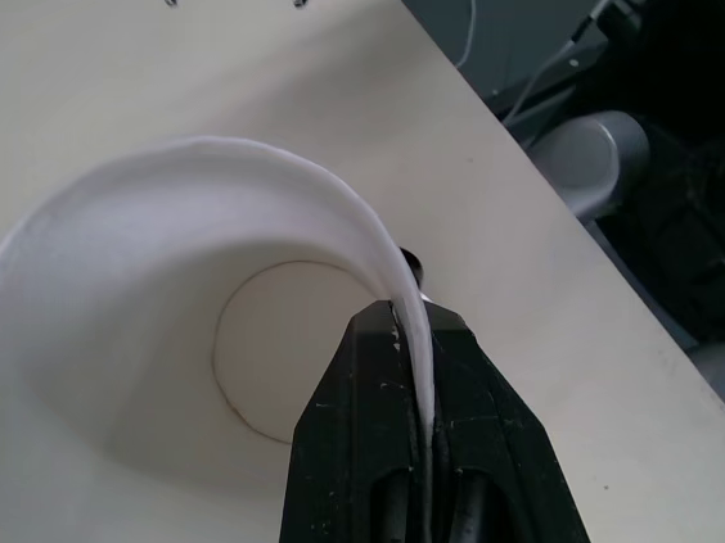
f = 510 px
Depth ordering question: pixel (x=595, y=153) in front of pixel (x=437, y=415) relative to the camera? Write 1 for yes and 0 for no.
0
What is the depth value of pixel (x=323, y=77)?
around 33.3 centimeters
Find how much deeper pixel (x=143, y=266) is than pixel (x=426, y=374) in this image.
around 3.2 centimeters
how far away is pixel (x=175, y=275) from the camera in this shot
around 11.1 centimeters
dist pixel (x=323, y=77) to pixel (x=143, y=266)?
around 26.6 centimeters
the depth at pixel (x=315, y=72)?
around 33.5 centimeters
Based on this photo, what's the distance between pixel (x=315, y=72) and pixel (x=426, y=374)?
around 30.7 centimeters
